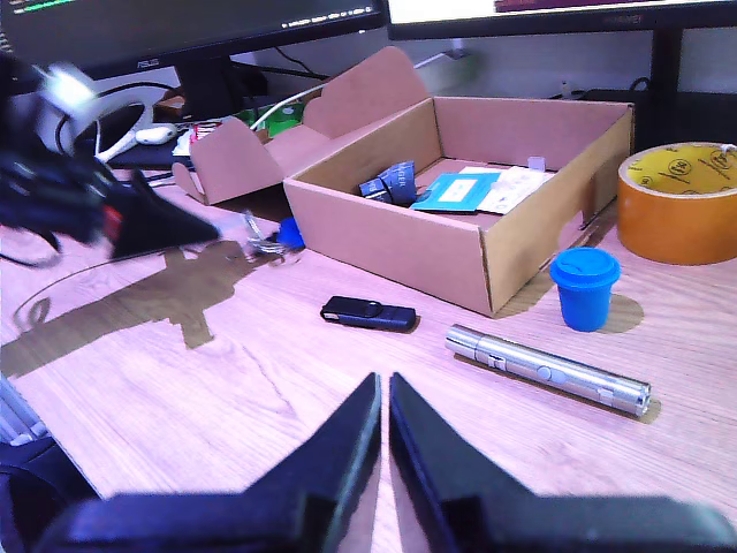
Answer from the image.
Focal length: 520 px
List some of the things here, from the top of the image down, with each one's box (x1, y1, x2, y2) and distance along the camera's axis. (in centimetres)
computer monitor: [0, 0, 385, 115]; 72.9 cm
open cardboard box: [192, 47, 633, 316]; 61.5 cm
orange tape roll: [618, 143, 737, 265]; 32.5 cm
small blue cup: [550, 248, 621, 332]; 29.3 cm
blue plastic cap: [550, 248, 621, 290]; 29.9 cm
black usb flash drive: [320, 296, 416, 331]; 36.1 cm
silver metal flashlight: [446, 325, 651, 417]; 27.1 cm

